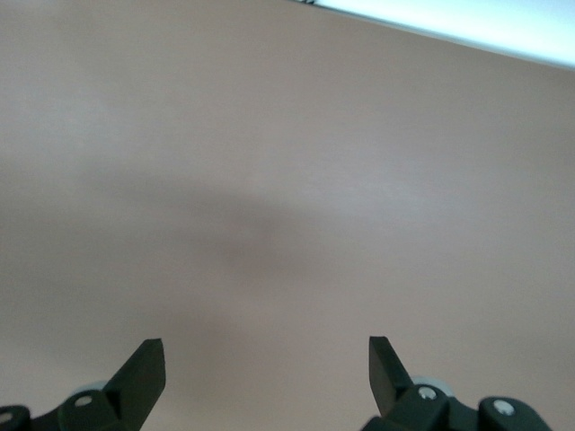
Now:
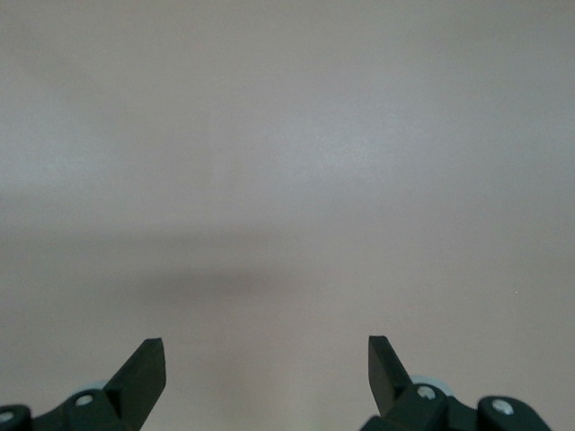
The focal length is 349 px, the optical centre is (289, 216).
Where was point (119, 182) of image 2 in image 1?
[134, 206]
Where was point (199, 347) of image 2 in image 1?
[167, 413]
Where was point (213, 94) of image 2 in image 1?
[265, 140]
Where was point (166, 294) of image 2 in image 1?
hidden
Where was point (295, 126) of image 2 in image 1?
[347, 202]
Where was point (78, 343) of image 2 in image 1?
[38, 365]
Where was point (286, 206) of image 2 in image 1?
[310, 289]
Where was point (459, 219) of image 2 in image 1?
[511, 367]
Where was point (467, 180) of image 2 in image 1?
[535, 324]
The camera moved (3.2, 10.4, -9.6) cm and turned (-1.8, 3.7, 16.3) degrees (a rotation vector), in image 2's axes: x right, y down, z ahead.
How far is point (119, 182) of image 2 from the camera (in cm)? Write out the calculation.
Match in image 1: (134, 206)
Lens distortion: small
Corrected for the turn = (134, 206) rotated by (1.8, -3.7, -16.3) degrees = (109, 243)
Shift in y = 243 - 182 = 61 px
Pixels from centre = 243 - 216 = 27 px
Depth = (focal length · move down - pixels from centre · move ahead) / shift = (349 · 10.4 - 27 · (-9.6)) / 61 = (3629.6 - (-259.2)) / 61 = 3888.8 / 61 = 63.8 cm
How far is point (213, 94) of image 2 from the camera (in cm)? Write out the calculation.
Match in image 1: (265, 140)
Lens distortion: small
Corrected for the turn = (265, 140) rotated by (1.8, -3.7, -16.3) degrees = (220, 141)
Shift in y = 141 - 94 = 47 px
Pixels from centre = 141 - 216 = -75 px
Depth = (focal length · move down - pixels from centre · move ahead) / shift = (349 · 10.4 - (-75) · (-9.6)) / 47 = (3629.6 - 720) / 47 = 2909.6 / 47 = 61.9 cm
